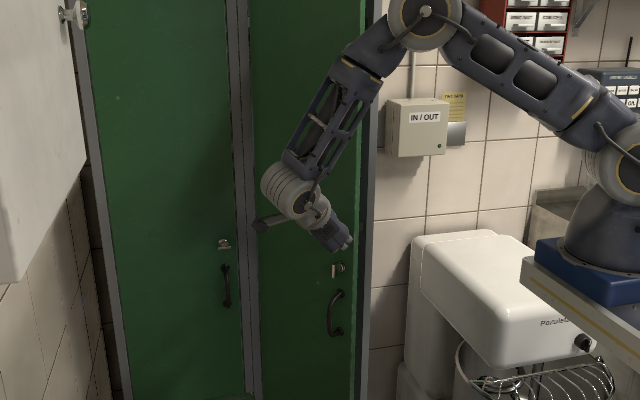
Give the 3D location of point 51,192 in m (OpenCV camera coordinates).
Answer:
(-0.251, -0.007, 0.501)

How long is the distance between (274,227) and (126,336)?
0.412 metres

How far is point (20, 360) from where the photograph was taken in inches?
33.40

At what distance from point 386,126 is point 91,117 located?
911mm

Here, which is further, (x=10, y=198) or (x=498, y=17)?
(x=498, y=17)

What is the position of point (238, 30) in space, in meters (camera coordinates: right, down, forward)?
(-0.159, -0.331, 1.046)

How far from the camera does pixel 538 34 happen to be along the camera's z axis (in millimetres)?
1706

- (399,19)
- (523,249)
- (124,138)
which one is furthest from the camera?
(523,249)

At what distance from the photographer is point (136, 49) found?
1.008 meters

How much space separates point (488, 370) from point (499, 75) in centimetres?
124.9

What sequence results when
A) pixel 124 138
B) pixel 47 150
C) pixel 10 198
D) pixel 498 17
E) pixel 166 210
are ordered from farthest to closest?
pixel 498 17 → pixel 166 210 → pixel 124 138 → pixel 47 150 → pixel 10 198

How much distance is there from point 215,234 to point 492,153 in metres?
1.063

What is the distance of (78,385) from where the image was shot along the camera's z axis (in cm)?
124.7

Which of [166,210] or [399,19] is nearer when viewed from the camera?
[399,19]

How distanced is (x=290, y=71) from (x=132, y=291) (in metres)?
0.580

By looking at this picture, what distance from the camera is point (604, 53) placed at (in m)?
1.804

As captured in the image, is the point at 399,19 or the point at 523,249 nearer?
the point at 399,19

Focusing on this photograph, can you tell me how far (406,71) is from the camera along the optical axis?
1.639 meters

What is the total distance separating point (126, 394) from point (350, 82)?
0.918 m

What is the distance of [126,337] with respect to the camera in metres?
1.189

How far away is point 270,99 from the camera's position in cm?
106.5

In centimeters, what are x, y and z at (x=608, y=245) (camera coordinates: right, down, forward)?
(40.4, 6.4, 75.1)

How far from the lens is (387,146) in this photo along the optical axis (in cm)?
167.1
